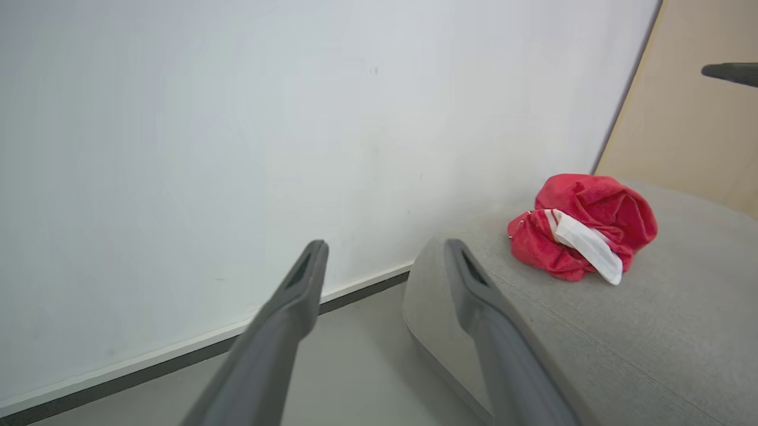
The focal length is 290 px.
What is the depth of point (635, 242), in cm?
42.5
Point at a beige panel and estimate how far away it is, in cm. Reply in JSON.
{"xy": [699, 136], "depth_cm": 92.8}
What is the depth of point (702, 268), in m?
0.46
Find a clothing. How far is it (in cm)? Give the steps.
Position in the image: (592, 224)
Opposite edges: (548, 272), (620, 183)
Size in the image = √((620 - 548)² + (272 - 183)²) = 114 px
Actual size ≈ 16.6 cm
Depth = focal length × actual size / size in the image = 290 × 16.6 / 114 = 42.2 cm
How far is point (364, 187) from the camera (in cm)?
67.0
